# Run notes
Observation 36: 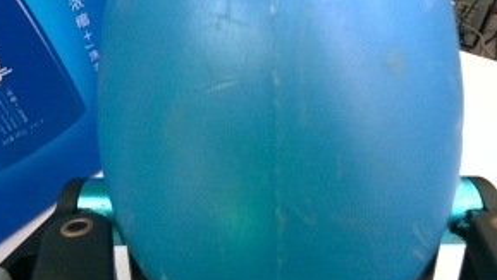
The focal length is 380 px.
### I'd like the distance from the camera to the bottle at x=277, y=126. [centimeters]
5.1

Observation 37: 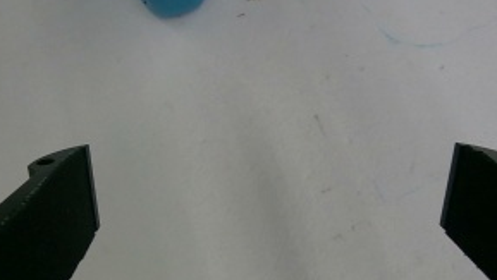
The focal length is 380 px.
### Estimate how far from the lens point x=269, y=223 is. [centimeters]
22.3

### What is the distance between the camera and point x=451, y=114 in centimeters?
23.4

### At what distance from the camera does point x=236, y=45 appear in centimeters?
24.5

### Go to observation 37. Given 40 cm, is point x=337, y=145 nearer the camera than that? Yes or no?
yes

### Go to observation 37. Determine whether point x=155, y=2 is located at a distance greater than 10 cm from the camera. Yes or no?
yes

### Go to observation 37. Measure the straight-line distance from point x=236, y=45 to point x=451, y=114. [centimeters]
14.0

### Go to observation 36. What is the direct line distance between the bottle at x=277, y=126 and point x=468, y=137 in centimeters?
24.3

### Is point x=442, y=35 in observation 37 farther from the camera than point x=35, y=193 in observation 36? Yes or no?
yes

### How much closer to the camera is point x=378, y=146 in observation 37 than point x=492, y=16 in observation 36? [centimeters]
117.7

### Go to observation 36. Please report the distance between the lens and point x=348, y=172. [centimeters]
5.4

